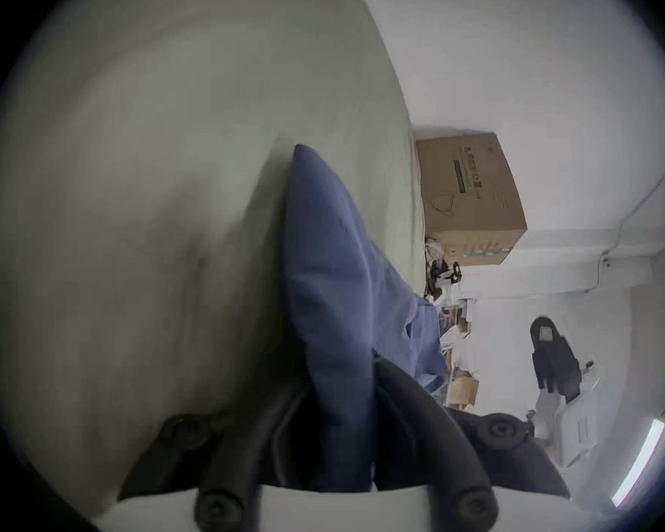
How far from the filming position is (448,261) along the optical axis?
1125 mm

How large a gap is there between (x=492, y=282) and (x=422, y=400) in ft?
11.772

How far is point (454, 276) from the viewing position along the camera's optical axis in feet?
2.688

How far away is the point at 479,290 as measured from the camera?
9.056ft

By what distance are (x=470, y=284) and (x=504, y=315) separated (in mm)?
755

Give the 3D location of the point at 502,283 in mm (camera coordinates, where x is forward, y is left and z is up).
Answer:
(2599, -2617, -303)

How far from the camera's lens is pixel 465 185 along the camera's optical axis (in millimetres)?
829

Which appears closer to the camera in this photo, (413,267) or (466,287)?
(413,267)

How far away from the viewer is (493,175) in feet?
2.528

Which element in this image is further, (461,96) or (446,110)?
(446,110)

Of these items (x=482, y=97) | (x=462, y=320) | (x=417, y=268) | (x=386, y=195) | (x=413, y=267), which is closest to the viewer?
(x=386, y=195)

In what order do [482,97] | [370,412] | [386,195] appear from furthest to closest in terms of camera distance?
[482,97] → [386,195] → [370,412]

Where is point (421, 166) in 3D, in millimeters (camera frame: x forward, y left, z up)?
(964, -457, 516)

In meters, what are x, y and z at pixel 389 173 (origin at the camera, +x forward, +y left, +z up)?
(0.277, -0.080, 0.131)

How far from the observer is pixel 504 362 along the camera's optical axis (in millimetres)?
2260

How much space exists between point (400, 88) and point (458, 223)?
0.657 metres

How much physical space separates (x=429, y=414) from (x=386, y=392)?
1.9cm

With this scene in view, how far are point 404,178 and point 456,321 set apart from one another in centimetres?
259.4

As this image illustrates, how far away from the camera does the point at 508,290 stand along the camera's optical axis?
2528 mm

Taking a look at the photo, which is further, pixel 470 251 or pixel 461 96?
pixel 470 251

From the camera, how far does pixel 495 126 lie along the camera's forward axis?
74.9cm

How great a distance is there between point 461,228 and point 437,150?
48.3cm

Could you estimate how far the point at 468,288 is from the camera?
285.3 cm
